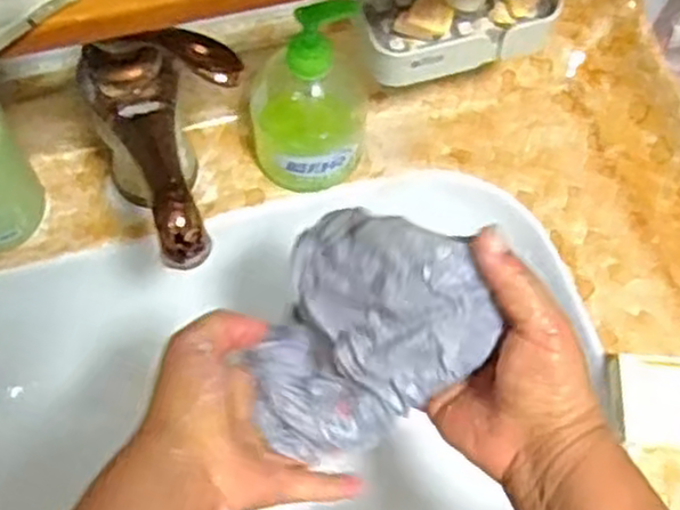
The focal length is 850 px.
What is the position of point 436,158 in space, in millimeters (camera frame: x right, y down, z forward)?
(78, -79, 694)

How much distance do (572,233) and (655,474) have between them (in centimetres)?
18.8

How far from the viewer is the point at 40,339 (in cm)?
65.2

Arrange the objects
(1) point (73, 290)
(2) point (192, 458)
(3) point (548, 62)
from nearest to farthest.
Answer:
(2) point (192, 458)
(1) point (73, 290)
(3) point (548, 62)

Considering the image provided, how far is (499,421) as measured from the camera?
408 mm

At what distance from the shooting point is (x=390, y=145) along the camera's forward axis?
2.277 feet

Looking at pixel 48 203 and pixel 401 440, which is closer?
pixel 48 203

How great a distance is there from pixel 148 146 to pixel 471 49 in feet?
0.758

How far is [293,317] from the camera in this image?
495 millimetres

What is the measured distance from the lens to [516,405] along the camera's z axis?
1.318ft

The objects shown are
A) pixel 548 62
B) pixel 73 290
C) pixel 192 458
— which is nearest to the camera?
pixel 192 458

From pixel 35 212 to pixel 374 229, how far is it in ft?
1.058

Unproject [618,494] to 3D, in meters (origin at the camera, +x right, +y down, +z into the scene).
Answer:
(0.118, 0.101, 0.364)

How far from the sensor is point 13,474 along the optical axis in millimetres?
640

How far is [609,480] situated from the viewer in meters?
0.369

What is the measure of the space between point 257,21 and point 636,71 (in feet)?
1.025

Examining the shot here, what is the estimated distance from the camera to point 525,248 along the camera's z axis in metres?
0.664

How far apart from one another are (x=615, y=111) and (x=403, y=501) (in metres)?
0.368

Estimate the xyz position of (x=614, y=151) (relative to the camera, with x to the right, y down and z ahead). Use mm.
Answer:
(225, -85, 700)

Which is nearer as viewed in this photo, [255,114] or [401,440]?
[255,114]

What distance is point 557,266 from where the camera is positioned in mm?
653

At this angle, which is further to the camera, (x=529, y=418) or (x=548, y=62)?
(x=548, y=62)

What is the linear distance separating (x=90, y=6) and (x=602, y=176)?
450 mm
